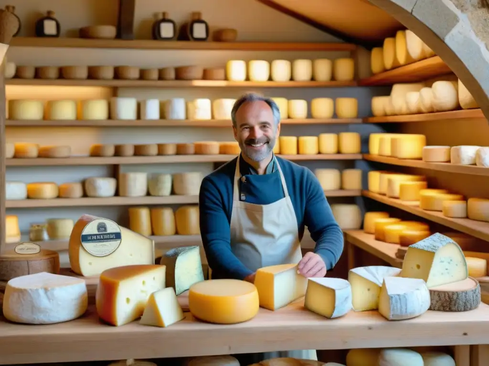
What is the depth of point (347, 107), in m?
4.66
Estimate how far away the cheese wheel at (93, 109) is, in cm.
439.5
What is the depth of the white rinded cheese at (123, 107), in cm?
441.8
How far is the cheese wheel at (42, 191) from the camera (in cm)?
433.2
